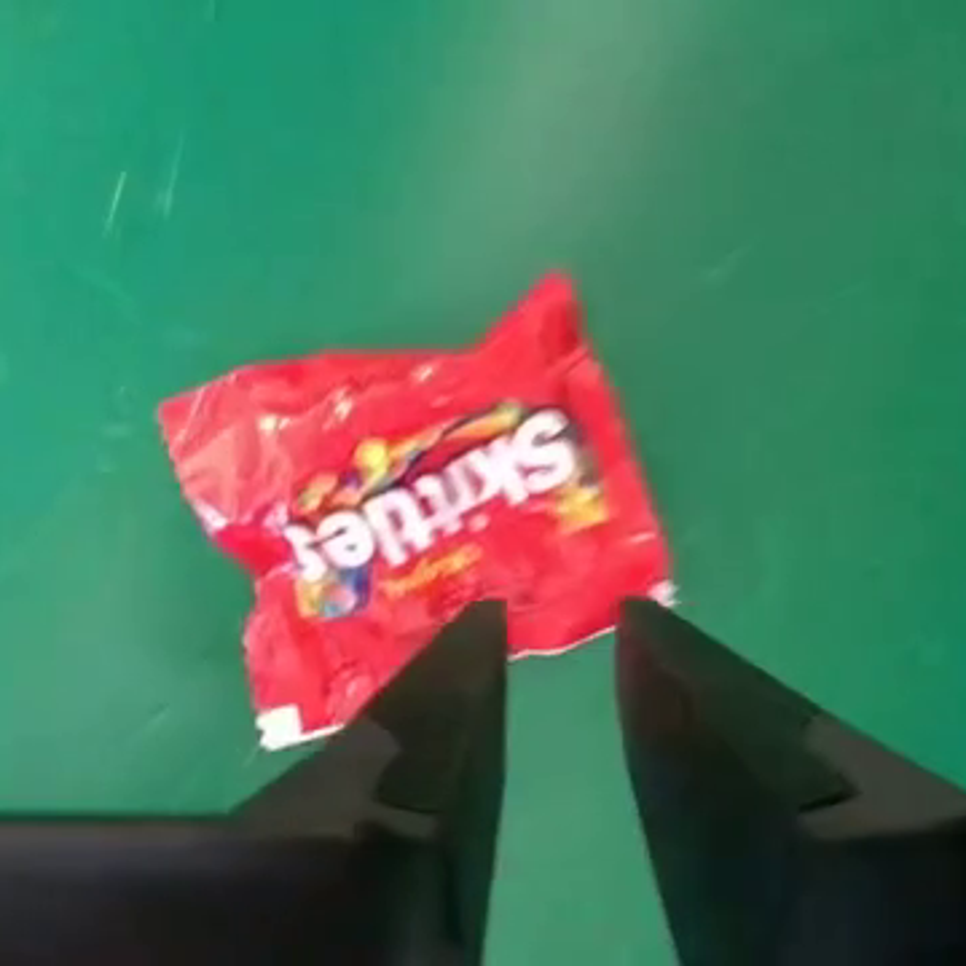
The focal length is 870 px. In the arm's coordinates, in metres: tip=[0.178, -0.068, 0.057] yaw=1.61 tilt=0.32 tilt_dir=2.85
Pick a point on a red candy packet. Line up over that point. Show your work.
Red candy packet: at (411, 481)
Going straight down, the gripper lands at: (512, 576)
Error right in the picture ~ -0.019 m
Error up in the picture ~ 0.019 m
Picture right, in the arm's axes = (cos(yaw), sin(yaw)) = (cos(1.61), sin(1.61)) = (-0.039, 0.999)
Picture up, in the arm's axes = (-sin(yaw), cos(yaw)) = (-0.999, -0.039)
Move = error right * picture right + error up * picture up = -0.019 * (-0.039, 0.999) + 0.019 * (-0.999, -0.039) = (-0.018, -0.020) m
New position = tip + move = (0.178, -0.068) + (-0.018, -0.020) = (0.160, -0.088) m
Distance to move = sqrt((-0.018)**2 + (-0.020)**2) = 0.027 m
Lined up already (within 0.02 m)? 0.027 >= 0.02, so no
